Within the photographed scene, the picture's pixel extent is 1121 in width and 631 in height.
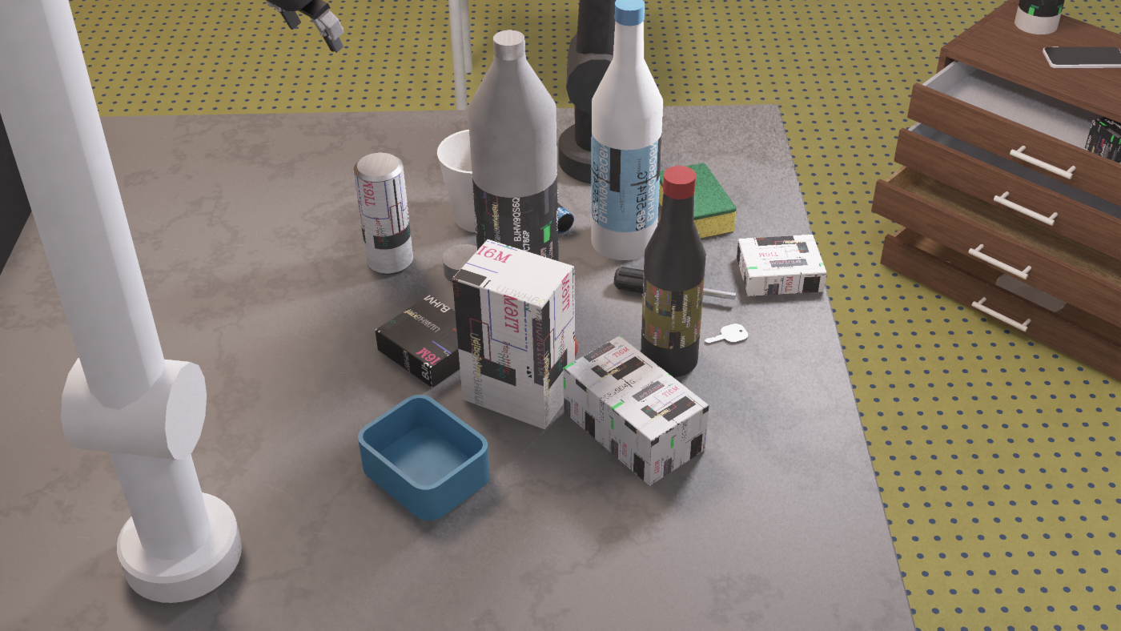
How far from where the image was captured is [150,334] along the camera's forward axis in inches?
39.05

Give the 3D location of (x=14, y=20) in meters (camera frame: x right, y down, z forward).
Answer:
(-0.335, -0.181, 0.803)

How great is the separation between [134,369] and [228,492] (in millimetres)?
272

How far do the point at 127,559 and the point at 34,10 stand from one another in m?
0.516

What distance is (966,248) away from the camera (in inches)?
103.91

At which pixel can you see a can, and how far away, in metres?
[383, 212], 1.415 metres

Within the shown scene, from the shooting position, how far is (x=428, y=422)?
1284mm

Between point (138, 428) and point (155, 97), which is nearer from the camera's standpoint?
point (138, 428)

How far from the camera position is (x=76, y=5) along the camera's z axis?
155.44 inches

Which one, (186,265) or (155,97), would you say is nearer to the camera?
(186,265)

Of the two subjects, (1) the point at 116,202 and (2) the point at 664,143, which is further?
(2) the point at 664,143

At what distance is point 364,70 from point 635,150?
238.1cm

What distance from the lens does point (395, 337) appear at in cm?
135.1

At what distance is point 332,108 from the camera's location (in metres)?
3.489

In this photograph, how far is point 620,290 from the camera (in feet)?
4.758

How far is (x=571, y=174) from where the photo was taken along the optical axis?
1.607 metres

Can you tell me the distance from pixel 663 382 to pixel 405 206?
37.3cm

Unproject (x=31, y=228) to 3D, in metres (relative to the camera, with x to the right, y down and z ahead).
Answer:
(-0.626, -0.103, 1.550)
